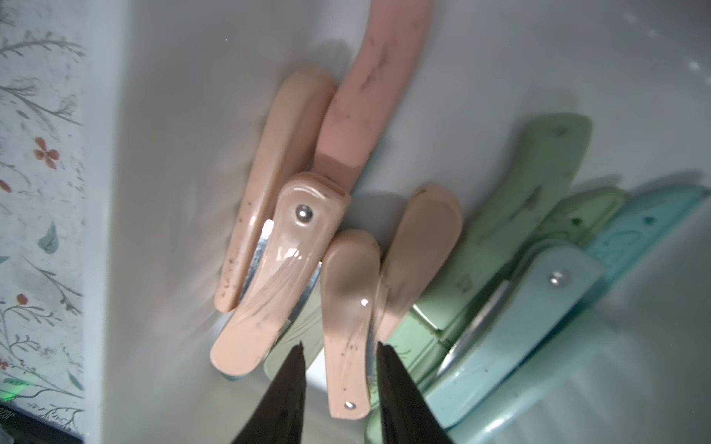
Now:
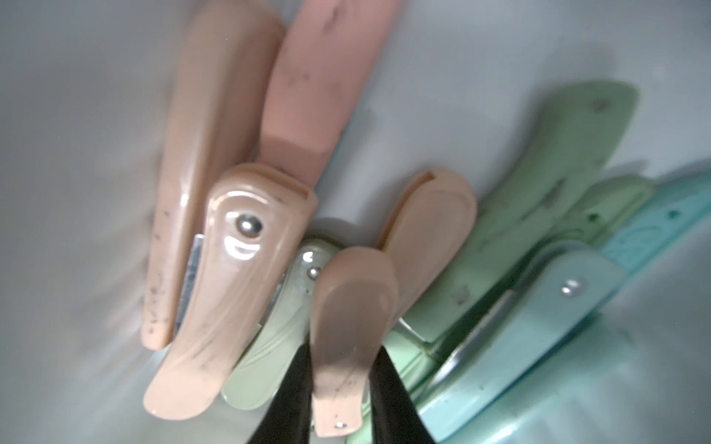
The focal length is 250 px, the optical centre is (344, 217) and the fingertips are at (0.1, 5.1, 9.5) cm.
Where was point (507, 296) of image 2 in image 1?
[505, 285]
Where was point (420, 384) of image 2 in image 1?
[433, 370]
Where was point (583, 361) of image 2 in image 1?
[574, 345]
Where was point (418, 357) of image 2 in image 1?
[431, 343]
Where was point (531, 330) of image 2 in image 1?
[527, 316]
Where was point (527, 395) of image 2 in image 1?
[527, 378]
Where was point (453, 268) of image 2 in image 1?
[456, 260]
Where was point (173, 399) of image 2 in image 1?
[231, 353]
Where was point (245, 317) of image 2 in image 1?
[294, 284]
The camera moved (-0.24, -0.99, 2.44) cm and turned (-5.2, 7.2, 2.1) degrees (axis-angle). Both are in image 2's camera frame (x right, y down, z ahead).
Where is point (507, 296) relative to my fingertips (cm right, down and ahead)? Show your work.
Match in image 1: (505, 285)
Lens distortion: small
With the camera's turn undone = (505, 285) rotated by (5.2, -7.2, -2.1) degrees = (463, 253)
Disparity in x = 463 - 507 = -44 px
Pixels from centre = 463 - 344 = 119 px
Depth = (focal length * move right - pixels from centre * move ahead) / disparity = (250 * (-0.24) - 119 * 2.44) / (-44) = (-60 - 290.36) / (-44) = -350.36 / (-44) = 8.0 cm
Right of the camera ~ 5.2 cm
Down from the camera ~ 2.3 cm
From the fingertips = (right, down, depth) - fingertips = (5.2, 2.3, 8.0) - (0.1, 5.1, 9.5) = (5.1, -2.8, -1.5) cm
If I closed now, would that point be between the fingertips? no
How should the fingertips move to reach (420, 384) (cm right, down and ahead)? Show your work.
Match in image 1: (433, 370)
Lens distortion: small
With the camera's turn undone = (433, 370) rotated by (5.2, -7.2, -2.1) degrees = (400, 333)
Disparity in y = 333 - 384 = -51 px
Pixels from centre = 333 - 217 = 116 px
Depth = (focal length * move down - pixels from centre * move ahead) / disparity = (250 * (-0.99) - 116 * 2.44) / (-51) = (-247.5 - 283.04) / (-51) = -530.54 / (-51) = 10.4 cm
Right of the camera ~ 3.2 cm
Down from the camera ~ 6.5 cm
From the fingertips = (right, down, depth) - fingertips = (3.2, 6.5, 10.4) - (0.1, 5.1, 9.5) = (3.1, 1.4, 0.9) cm
If I closed now, would that point be between the fingertips? maybe
